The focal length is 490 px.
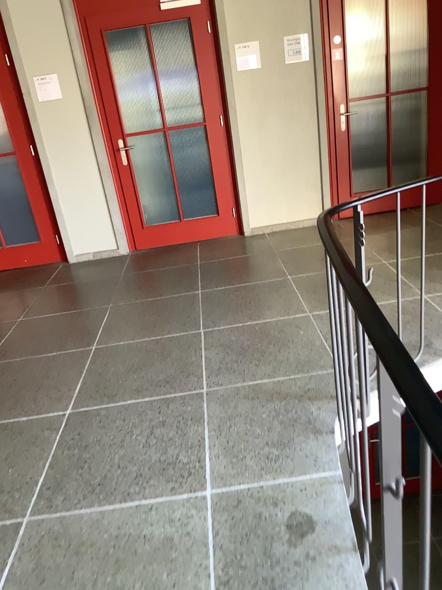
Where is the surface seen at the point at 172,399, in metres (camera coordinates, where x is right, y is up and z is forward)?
(-0.25, -0.53, 2.45)

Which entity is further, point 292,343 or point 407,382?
point 292,343

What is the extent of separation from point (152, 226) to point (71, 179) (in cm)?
88

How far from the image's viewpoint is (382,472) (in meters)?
1.05

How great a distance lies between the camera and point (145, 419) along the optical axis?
2316 millimetres

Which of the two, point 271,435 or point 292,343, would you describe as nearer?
point 271,435

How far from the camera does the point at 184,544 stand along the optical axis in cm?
164

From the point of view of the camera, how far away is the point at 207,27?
14.0ft

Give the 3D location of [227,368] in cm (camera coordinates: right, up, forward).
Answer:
(3, -41, 264)

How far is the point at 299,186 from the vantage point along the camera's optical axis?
4.79 metres

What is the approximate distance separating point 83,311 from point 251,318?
134cm

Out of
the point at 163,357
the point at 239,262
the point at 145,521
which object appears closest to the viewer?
the point at 145,521

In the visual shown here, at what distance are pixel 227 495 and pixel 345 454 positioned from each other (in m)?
0.54

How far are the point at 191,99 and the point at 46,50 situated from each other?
4.26 ft

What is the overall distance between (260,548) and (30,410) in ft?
4.82

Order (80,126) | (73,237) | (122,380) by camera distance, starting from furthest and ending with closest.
(73,237)
(80,126)
(122,380)

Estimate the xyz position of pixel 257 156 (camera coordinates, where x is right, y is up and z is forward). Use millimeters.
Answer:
(341, 1295, 4664)

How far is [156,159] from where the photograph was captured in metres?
4.73

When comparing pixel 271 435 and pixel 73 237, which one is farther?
pixel 73 237

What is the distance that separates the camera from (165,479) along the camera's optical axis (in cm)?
193

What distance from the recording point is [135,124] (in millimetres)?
4605

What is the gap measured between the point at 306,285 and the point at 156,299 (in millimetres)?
1113

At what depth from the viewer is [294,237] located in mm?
4652
